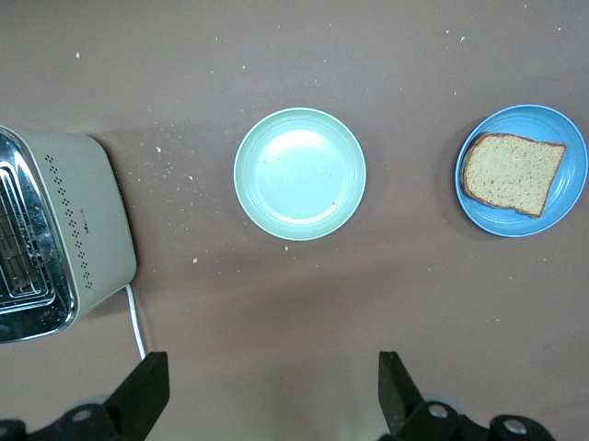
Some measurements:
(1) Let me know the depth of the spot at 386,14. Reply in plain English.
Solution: Maybe 0.514m.
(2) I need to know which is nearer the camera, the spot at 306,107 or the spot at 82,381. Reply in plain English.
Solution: I'd say the spot at 306,107.
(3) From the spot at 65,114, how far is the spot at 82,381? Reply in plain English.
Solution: Somewhere around 0.454m.
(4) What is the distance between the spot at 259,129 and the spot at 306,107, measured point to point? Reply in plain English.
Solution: 0.077m or so.
